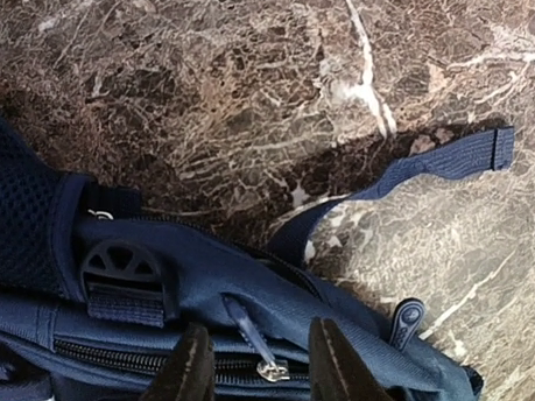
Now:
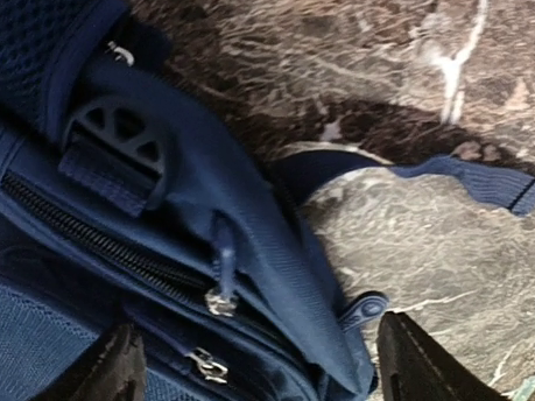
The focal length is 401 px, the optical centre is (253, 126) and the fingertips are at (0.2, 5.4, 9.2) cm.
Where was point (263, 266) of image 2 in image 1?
[281, 320]
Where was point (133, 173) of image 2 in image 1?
[143, 293]
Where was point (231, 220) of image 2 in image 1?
[234, 295]
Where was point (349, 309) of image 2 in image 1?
[393, 327]
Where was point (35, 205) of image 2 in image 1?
[88, 355]
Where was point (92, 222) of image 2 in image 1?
[136, 348]
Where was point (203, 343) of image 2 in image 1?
out of view
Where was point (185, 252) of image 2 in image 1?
[221, 341]
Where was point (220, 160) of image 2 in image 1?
[203, 254]
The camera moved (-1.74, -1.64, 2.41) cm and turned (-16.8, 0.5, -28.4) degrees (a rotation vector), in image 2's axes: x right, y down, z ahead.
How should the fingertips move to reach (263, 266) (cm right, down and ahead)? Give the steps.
Match in image 1: (281, 320)
Lens distortion: too large to triangulate
Depth ≈ 10.9 cm
Right of the camera ≈ 0.3 cm
Down from the camera ≈ 4.0 cm
Offset = (right, down, depth) − fingertips = (0.3, 4.0, 10.9) − (0.2, 5.4, 9.2) = (0.1, -1.4, 1.7) cm
Between the fingers? no
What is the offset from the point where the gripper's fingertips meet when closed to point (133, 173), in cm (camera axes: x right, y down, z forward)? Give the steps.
Match in image 1: (143, 293)
Lens distortion: too large to triangulate
Depth ≈ 9.8 cm
Right of the camera = (x − centre x) × depth / focal length = (133 − 253) × 9.8 / 401 = -2.9 cm
Down from the camera = (y − centre y) × depth / focal length = (173 − 126) × 9.8 / 401 = 1.1 cm
Offset = (right, down, depth) − fingertips = (-2.9, 1.1, 9.8) − (0.2, 5.4, 9.2) = (-3.1, -4.3, 0.6) cm
Between the fingers? no
